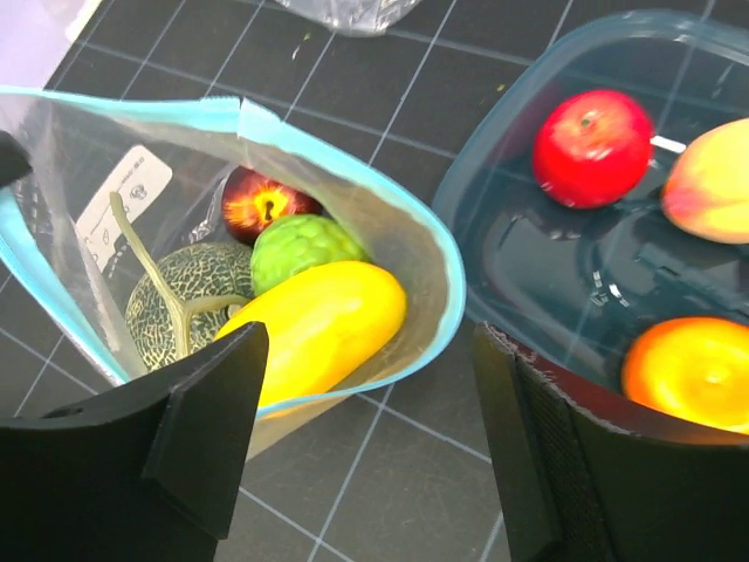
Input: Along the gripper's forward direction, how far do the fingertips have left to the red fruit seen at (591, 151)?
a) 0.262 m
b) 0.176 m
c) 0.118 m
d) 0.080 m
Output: b) 0.176 m
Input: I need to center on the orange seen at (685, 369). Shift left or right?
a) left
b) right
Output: b) right
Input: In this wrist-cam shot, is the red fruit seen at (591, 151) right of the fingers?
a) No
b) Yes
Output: b) Yes
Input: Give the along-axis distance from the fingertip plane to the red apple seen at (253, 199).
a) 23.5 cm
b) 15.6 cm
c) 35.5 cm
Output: b) 15.6 cm
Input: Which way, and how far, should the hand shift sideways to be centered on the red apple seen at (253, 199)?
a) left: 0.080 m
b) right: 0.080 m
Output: a) left: 0.080 m
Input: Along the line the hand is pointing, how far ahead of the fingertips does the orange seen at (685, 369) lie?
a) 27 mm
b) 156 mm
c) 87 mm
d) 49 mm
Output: d) 49 mm
